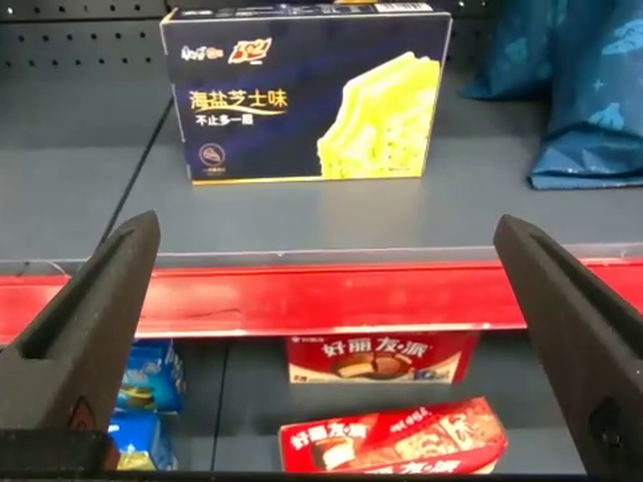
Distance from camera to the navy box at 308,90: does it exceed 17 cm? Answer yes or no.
yes
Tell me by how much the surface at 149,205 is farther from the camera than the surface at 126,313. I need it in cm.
roughly 19.8 cm
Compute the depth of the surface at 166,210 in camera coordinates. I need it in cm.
roughly 29.1 cm
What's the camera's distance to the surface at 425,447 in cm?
roughly 49.2 cm
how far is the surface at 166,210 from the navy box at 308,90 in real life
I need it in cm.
roughly 12.6 cm
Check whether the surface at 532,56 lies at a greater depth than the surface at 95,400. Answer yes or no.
yes
